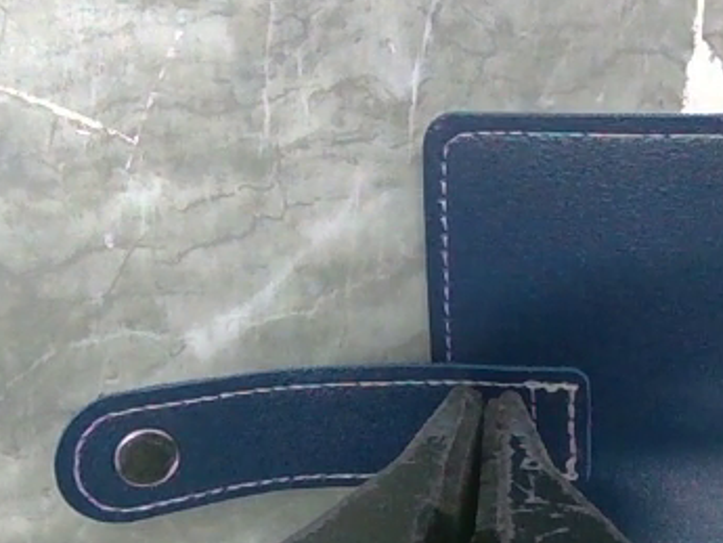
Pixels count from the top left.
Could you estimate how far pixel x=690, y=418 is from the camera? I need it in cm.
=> 14.2 cm
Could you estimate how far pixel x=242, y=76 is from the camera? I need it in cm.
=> 14.4 cm
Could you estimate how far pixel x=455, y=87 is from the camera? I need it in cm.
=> 14.9 cm
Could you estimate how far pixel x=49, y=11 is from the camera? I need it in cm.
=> 13.7 cm
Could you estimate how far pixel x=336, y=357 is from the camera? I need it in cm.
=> 15.6 cm
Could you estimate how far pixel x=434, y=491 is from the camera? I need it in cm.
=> 9.8 cm
